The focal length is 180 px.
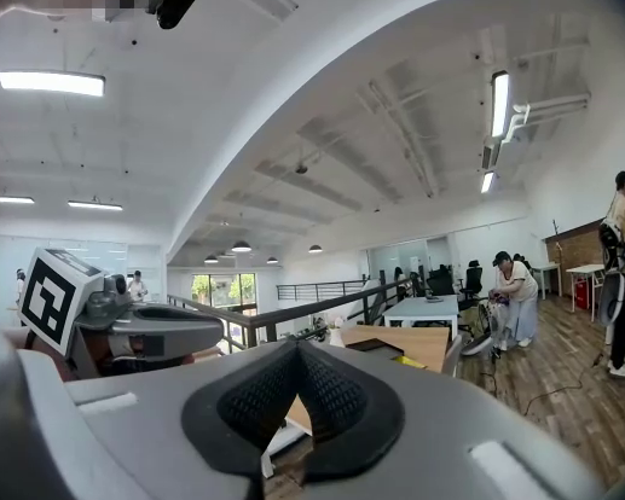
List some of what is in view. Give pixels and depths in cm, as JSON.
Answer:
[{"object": "box", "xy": [375, 344], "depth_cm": 94.3}]

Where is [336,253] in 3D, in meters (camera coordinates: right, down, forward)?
(0.964, 0.123, 7.239)

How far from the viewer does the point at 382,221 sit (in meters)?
6.526

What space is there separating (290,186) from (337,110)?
247.7 cm

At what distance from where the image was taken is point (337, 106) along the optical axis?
90.84 inches

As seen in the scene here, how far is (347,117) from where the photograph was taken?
2538 mm

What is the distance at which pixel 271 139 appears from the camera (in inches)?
43.43

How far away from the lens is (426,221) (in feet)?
18.114

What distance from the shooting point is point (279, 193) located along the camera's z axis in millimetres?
4948

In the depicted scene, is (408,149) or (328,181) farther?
(328,181)

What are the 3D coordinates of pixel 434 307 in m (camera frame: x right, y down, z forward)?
(1.467, 0.685, 1.938)

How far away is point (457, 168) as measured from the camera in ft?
12.142

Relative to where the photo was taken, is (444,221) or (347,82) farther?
(444,221)

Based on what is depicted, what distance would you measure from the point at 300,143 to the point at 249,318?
10.186 ft

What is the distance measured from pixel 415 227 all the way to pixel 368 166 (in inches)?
120.48

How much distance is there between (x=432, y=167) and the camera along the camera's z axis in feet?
12.401

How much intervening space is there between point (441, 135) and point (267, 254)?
6.664m

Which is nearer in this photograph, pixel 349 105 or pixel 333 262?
pixel 349 105
